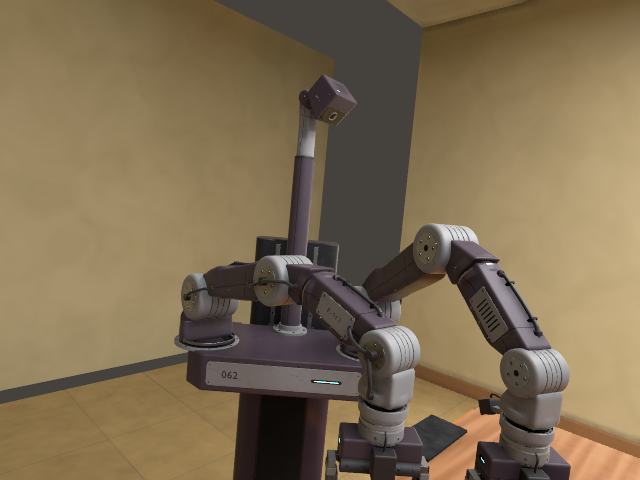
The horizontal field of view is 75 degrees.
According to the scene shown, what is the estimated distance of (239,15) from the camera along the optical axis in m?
3.684

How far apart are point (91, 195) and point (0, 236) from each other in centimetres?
59.5

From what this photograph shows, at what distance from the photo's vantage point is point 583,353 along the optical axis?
9.221ft

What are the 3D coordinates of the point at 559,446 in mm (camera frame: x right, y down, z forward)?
(702, 606, 1232)

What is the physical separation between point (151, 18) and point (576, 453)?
359.1 centimetres

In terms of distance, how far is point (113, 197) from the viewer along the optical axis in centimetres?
309.5

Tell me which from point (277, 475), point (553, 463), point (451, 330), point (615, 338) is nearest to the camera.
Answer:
point (553, 463)

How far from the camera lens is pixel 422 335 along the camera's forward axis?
11.907ft

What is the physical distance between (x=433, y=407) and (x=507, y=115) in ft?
7.326

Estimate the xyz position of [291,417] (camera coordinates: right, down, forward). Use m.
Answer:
(-0.079, 0.492, 1.164)

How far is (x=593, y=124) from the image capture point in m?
2.781

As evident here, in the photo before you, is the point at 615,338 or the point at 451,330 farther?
the point at 451,330

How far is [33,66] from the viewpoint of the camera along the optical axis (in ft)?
8.704

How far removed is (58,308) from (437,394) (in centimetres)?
285.4

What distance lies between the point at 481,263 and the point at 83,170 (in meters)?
3.007

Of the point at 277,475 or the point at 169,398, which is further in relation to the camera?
the point at 169,398

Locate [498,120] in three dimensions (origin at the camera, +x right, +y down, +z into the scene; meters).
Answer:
(1.361, -0.911, 3.203)

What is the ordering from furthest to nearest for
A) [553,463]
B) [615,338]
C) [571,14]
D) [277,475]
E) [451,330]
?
[451,330] → [571,14] → [615,338] → [277,475] → [553,463]

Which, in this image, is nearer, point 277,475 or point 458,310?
point 277,475

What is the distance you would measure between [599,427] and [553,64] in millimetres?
2472

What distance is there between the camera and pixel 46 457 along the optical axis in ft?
6.900

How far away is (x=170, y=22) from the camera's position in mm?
3250

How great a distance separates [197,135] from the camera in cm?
352.6
